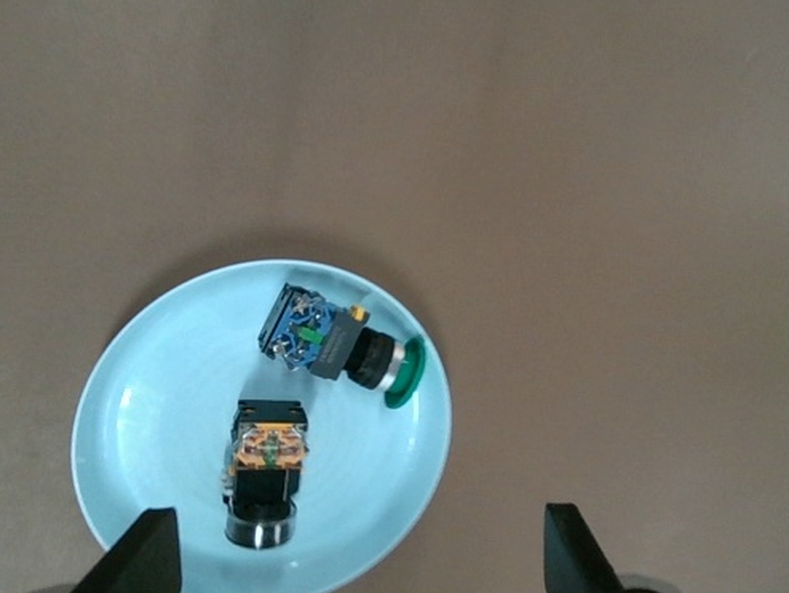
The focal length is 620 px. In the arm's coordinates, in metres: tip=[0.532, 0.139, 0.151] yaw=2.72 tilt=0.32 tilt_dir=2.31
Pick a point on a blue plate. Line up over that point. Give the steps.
Blue plate: pixel (152, 427)
Where the gripper would land: (296, 357)
Error right in the image ≈ -0.070 m
Error up in the image ≈ -0.036 m
Image right, in the arm's axes = (cos(yaw), sin(yaw)) = (cos(2.72), sin(2.72)) = (-0.912, 0.409)
Image up, in the arm's axes = (-sin(yaw), cos(yaw)) = (-0.409, -0.912)
Move = error right * image right + error up * image up = -0.070 * (-0.912, 0.409) + (-0.036) * (-0.409, -0.912) = (0.079, 0.004) m
New position = tip + move = (0.532, 0.139) + (0.079, 0.004) = (0.611, 0.143) m
Length of the move = sqrt(0.079^2 + 0.004^2) = 0.079 m
Already lined up (within 0.02 m)? 0.079 >= 0.02, so no
